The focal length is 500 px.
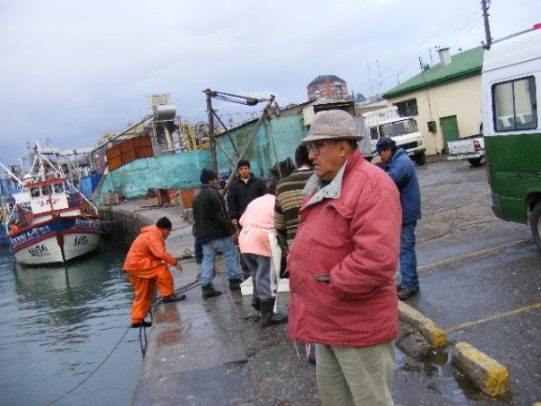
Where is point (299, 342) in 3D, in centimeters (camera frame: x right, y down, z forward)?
(29, 139, 498)

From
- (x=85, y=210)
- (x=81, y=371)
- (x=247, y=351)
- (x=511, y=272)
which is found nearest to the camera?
(x=247, y=351)

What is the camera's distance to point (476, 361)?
141 inches

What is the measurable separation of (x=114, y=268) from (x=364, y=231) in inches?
823

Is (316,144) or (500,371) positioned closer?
(316,144)

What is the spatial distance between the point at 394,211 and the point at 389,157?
11.0 feet

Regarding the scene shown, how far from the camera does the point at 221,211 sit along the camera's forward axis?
7000 mm

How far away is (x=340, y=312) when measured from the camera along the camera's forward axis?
2.39 m

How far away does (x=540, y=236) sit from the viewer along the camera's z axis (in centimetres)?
646

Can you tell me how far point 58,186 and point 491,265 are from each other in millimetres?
23610

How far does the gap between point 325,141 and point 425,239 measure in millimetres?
6882

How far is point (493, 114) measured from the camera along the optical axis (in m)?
6.73

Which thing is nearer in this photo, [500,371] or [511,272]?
[500,371]

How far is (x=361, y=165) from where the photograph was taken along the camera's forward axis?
8.04 ft

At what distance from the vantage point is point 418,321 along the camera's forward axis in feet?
14.9

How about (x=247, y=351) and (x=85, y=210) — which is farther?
(x=85, y=210)

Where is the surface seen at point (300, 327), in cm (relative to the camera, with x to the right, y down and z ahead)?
(15, 64, 256)

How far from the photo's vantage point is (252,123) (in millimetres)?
20641

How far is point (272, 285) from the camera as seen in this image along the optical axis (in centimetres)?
558

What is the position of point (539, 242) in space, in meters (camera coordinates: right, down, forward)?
(3.49, 0.51, 6.50)

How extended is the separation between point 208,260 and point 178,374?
2685mm

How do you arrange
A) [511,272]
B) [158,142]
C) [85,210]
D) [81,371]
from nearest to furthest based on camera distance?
[511,272] → [81,371] → [85,210] → [158,142]

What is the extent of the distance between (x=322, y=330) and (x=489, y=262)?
16.5 ft
